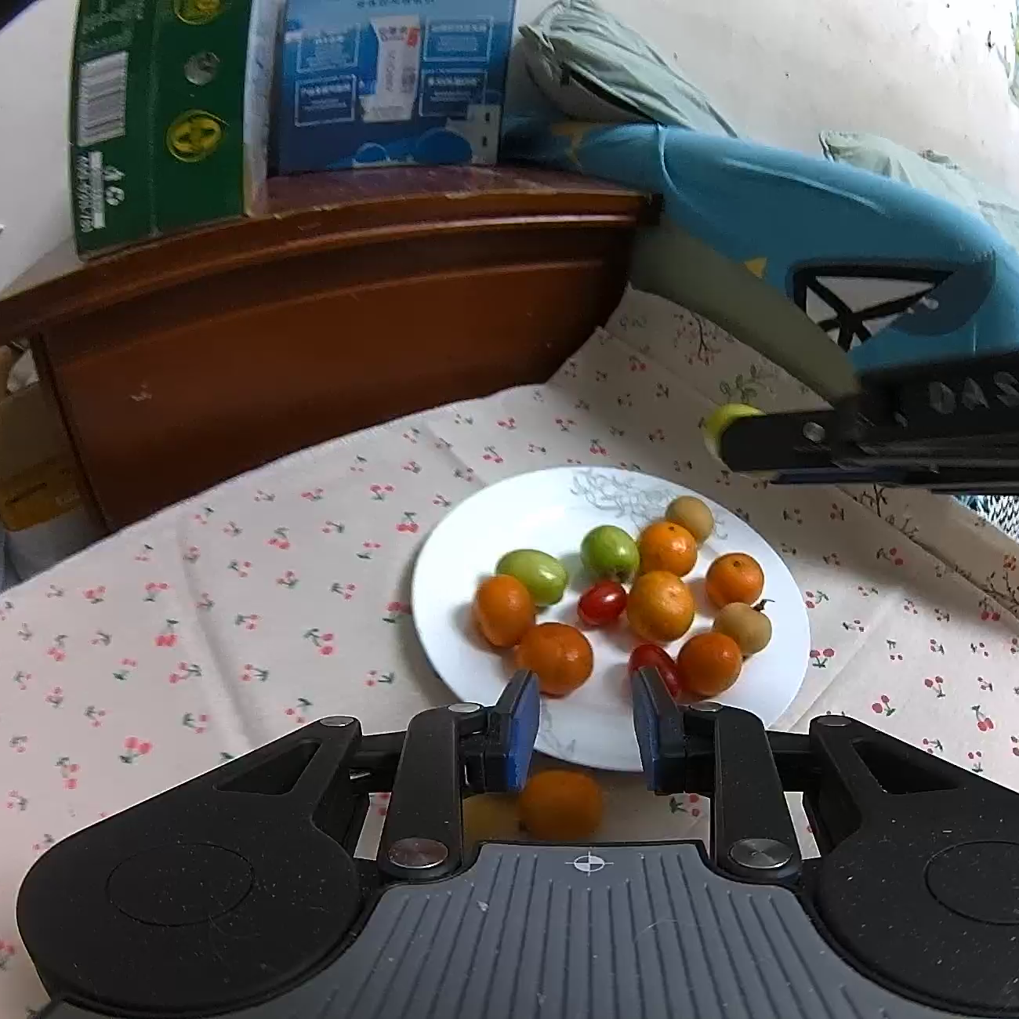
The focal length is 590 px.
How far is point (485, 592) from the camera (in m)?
0.258
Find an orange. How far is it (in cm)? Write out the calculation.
Position in the image: (556, 652)
Edge pixels: (531, 629), (581, 684)
Span in pixels = √((581 - 531)² + (684 - 629)²) = 74 px
Real span ≈ 3.2 cm
Distance = focal length · real span / span in pixels = 590 · 3.2 / 74 = 25.5 cm
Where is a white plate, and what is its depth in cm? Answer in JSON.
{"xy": [548, 511], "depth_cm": 34.4}
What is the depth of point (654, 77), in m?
0.421
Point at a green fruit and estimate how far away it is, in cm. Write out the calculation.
Position in the image: (539, 571)
Edge pixels: (509, 551), (562, 594)
Span in pixels = √((562 - 509)² + (594 - 551)²) = 68 px
Real span ≈ 3.3 cm
Distance = focal length · real span / span in pixels = 590 · 3.3 / 68 = 28.6 cm
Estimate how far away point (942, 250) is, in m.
0.253
